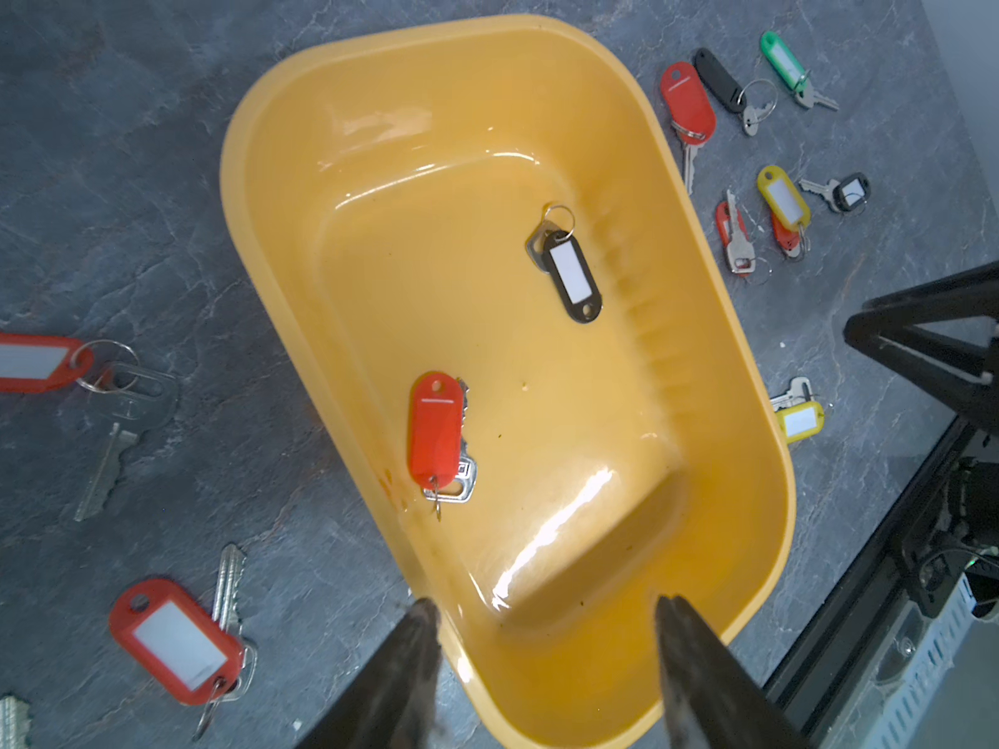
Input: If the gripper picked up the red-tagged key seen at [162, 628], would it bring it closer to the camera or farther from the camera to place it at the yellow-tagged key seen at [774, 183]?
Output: Farther.
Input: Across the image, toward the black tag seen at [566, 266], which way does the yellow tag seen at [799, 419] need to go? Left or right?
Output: Left.
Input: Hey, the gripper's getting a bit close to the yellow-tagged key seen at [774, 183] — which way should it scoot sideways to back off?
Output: Left.
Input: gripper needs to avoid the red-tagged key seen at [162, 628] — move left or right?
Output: Right.
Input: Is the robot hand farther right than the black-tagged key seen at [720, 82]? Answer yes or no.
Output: No.
